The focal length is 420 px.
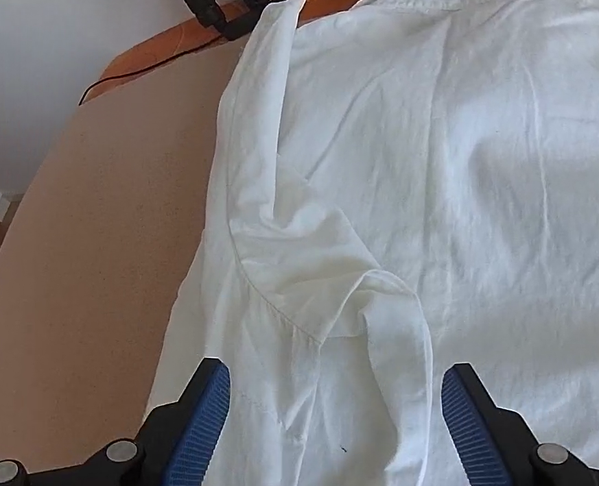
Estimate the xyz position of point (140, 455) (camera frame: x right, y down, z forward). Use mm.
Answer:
(-33, 42, 73)

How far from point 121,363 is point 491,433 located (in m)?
0.211

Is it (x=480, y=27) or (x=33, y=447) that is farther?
(x=33, y=447)

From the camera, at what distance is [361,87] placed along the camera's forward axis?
19.6 cm

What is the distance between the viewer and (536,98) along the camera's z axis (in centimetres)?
15.9

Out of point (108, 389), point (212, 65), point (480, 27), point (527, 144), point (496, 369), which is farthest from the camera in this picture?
point (212, 65)

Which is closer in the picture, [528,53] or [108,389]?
[528,53]

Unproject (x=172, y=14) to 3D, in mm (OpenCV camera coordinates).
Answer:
(-161, -284, 454)

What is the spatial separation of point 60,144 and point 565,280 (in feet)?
1.778

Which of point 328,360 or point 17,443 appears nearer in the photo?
point 328,360

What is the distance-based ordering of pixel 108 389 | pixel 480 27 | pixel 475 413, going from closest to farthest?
pixel 475 413 → pixel 480 27 → pixel 108 389

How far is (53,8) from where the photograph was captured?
0.461m

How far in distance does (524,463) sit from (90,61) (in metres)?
0.704

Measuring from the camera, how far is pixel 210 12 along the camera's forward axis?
35.5 cm

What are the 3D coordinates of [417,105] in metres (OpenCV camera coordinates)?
(0.051, -0.061, 0.175)

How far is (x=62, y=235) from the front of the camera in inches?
13.32

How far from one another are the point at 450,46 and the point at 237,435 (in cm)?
20.8

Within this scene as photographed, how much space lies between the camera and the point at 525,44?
0.173m

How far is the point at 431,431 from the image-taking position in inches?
5.18

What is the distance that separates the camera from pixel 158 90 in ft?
1.242

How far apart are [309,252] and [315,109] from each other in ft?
0.262

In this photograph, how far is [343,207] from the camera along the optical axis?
0.182m

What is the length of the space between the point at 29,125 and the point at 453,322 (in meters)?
1.003
